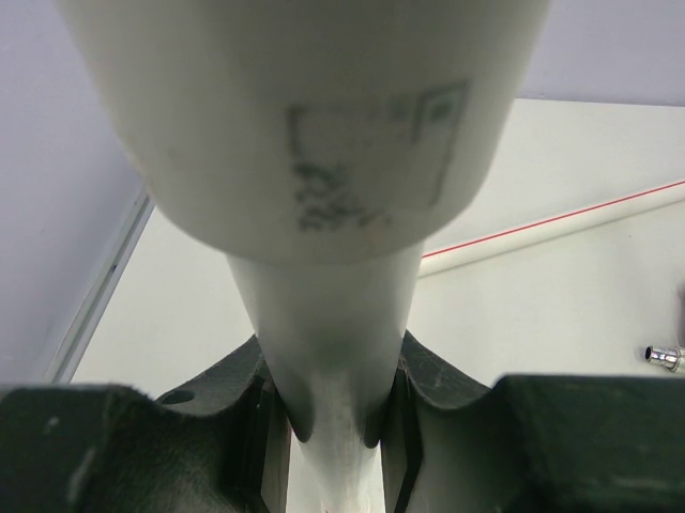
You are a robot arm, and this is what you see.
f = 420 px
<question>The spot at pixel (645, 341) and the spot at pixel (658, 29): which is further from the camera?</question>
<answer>the spot at pixel (658, 29)</answer>
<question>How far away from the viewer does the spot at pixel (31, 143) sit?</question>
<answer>395mm</answer>
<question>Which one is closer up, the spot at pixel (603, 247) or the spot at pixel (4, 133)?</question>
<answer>the spot at pixel (4, 133)</answer>
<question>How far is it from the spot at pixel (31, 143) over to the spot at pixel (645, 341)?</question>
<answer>604mm</answer>
